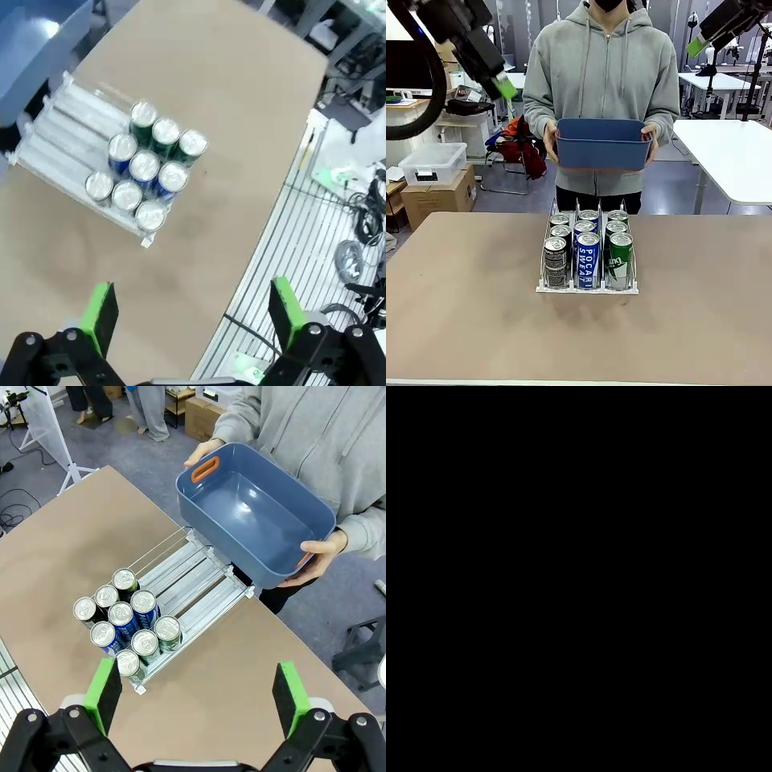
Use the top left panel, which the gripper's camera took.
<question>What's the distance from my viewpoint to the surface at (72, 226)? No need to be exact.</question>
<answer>58 cm</answer>
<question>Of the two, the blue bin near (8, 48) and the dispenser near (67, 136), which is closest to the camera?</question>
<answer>The blue bin</answer>
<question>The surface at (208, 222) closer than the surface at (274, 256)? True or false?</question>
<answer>True</answer>
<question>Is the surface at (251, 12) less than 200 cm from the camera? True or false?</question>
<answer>True</answer>
